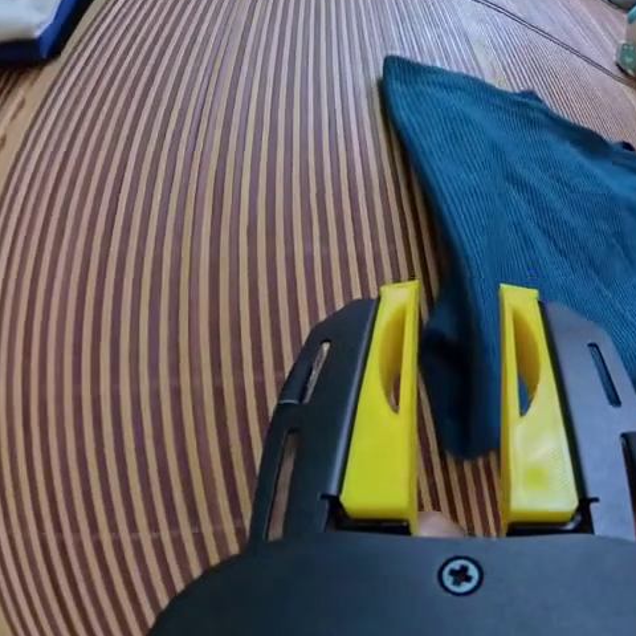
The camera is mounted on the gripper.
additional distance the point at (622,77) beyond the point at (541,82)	145 mm
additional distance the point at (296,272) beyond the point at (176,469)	46 mm
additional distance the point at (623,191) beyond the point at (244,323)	116 mm
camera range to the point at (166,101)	258 mm
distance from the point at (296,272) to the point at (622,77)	908 mm
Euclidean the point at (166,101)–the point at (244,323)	185 mm
